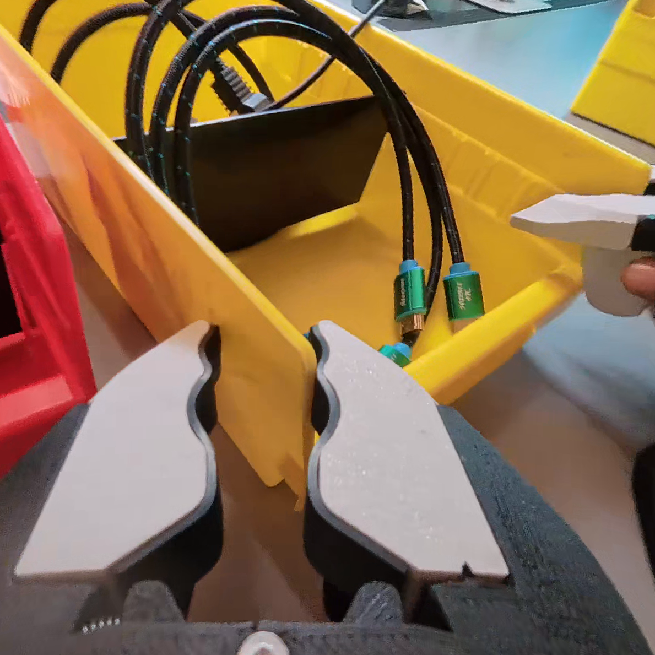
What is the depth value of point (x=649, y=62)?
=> It's about 51.0cm away.
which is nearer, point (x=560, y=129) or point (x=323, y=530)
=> Point (x=323, y=530) is nearer the lens.
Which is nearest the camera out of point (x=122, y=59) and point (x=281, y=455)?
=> Point (x=281, y=455) is in front.
